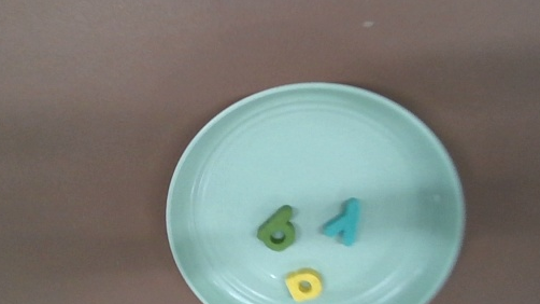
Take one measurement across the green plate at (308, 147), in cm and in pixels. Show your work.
Physical span ≈ 19.6 cm
Edge pixels: (167, 215), (464, 215)
Span in pixels = 464 - 167 = 297 px
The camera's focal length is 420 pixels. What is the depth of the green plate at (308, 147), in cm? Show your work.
Depth = focal length · physical span / span in pixels = 420 · 19.6 / 297 = 27.7 cm
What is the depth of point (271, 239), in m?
0.305
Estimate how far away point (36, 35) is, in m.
0.276
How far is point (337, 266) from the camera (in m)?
0.312
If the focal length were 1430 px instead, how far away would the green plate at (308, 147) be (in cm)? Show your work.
Depth = focal length · physical span / span in pixels = 1430 · 19.6 / 297 = 94.4 cm
